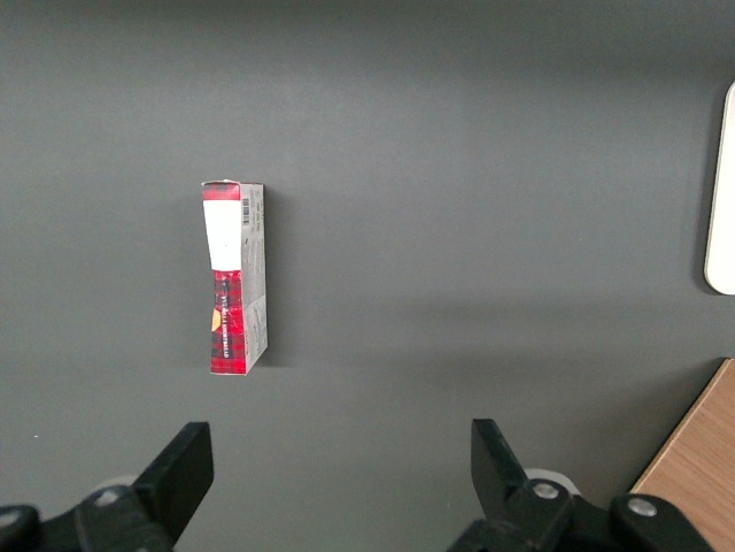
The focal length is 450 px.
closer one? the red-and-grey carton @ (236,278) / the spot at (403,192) red-and-grey carton @ (236,278)
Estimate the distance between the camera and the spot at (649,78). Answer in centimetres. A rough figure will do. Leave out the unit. 51
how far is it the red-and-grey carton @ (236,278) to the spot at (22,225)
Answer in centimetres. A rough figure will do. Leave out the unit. 31
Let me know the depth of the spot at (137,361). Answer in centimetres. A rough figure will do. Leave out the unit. 57
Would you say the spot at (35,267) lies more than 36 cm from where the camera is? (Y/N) Y
